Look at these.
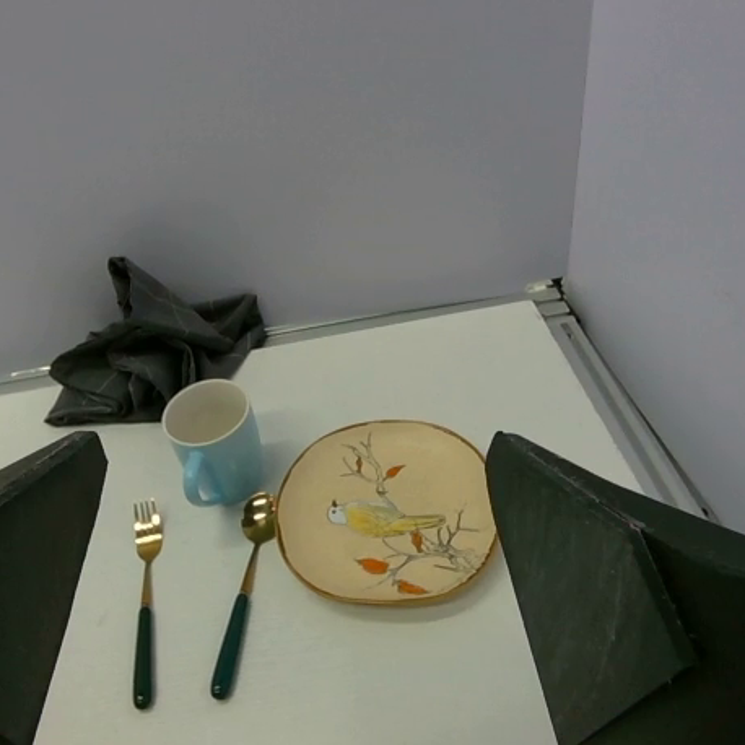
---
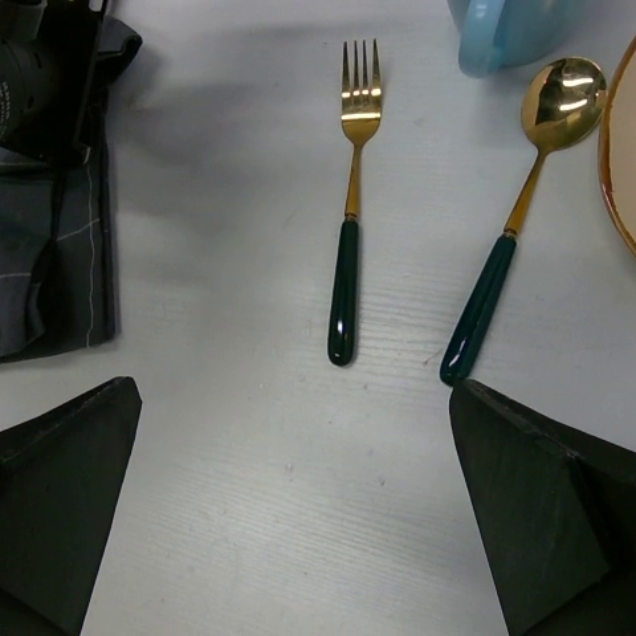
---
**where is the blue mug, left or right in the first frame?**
left

